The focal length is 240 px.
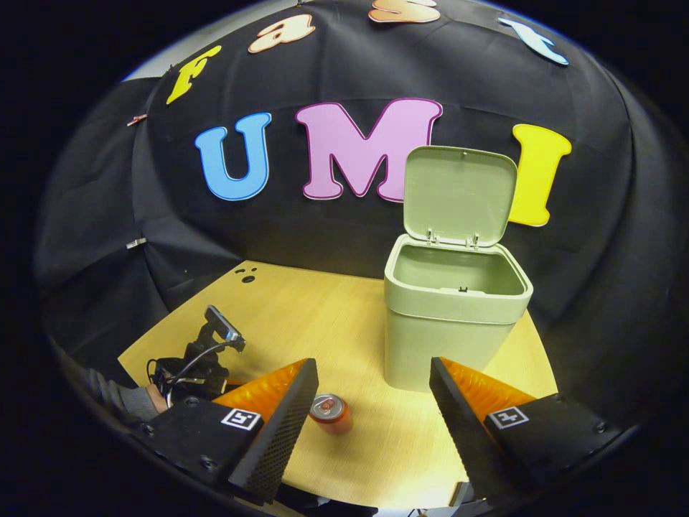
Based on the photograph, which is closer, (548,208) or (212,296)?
(548,208)

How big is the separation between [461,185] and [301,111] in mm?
430

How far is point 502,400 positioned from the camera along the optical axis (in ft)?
0.226

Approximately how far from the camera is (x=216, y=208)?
0.737 metres

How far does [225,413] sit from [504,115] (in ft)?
2.065

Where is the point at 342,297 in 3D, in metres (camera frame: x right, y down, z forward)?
(-0.007, 0.132, 0.684)

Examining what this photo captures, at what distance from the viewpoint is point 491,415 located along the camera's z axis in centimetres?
5.5

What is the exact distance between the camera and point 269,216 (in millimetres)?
704

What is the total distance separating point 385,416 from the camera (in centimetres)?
30.8

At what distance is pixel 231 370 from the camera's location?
423 millimetres

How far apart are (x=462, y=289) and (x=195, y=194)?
3.062 ft

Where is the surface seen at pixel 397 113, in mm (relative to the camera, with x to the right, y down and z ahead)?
(104, -361, 403)

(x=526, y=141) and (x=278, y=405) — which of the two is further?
(x=526, y=141)

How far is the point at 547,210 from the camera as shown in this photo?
40.3cm

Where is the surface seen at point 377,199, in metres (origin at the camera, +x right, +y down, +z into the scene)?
(0.080, -0.168, 0.556)

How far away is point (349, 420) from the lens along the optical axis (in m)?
0.266

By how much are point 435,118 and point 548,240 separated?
469 mm

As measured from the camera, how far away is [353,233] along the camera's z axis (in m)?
0.653

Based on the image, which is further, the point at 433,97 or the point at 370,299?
the point at 370,299

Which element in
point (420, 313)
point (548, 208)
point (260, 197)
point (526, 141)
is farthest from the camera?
point (260, 197)

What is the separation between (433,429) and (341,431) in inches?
6.15

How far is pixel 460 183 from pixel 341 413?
42.6cm

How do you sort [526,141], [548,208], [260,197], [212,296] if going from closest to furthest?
[526,141] → [548,208] → [260,197] → [212,296]
